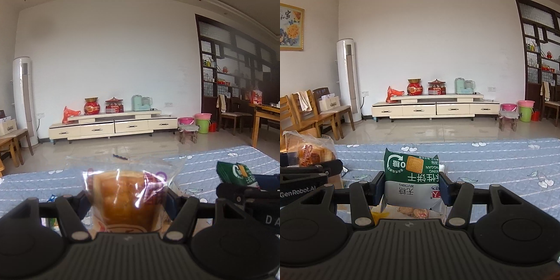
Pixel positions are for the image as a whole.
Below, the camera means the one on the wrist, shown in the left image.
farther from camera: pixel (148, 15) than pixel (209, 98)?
No
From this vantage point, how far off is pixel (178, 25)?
8.9 ft
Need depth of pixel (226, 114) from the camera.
10.0 ft
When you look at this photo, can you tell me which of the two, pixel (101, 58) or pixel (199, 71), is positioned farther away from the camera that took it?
Pixel (199, 71)
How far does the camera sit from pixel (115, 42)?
8.5 ft
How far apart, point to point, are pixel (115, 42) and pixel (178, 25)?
4.6 ft
